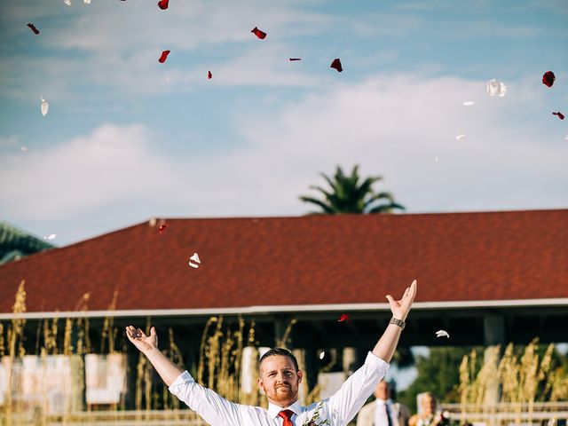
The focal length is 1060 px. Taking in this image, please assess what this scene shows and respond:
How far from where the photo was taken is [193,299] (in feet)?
66.0

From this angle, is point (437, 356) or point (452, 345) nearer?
point (452, 345)

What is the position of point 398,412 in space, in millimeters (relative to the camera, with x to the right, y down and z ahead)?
(1261, 2186, 11656)

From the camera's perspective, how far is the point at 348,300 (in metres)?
19.1

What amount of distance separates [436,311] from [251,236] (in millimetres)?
6186

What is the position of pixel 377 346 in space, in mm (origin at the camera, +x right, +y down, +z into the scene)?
(392, 559, 4449)

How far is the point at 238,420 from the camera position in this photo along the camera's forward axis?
14.3 ft

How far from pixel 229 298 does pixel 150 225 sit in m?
5.77

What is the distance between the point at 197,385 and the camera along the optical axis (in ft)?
14.5

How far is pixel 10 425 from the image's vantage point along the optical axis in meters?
9.12

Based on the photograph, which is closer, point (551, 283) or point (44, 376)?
point (44, 376)

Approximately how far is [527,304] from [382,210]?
27.5 m

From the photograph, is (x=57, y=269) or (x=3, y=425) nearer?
(x=3, y=425)

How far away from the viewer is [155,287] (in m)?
21.1

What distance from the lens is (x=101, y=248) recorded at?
2398 cm

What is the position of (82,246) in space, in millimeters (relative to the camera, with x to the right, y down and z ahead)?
(-4588, 760, 24250)

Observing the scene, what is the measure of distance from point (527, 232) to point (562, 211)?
1472mm

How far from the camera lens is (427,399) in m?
10.9

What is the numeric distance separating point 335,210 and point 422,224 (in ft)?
70.7

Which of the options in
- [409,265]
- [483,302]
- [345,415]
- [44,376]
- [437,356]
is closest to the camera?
[345,415]

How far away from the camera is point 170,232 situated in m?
24.4

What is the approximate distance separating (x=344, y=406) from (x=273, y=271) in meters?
17.3

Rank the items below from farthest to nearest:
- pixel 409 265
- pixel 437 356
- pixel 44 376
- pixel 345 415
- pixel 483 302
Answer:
1. pixel 437 356
2. pixel 409 265
3. pixel 483 302
4. pixel 44 376
5. pixel 345 415
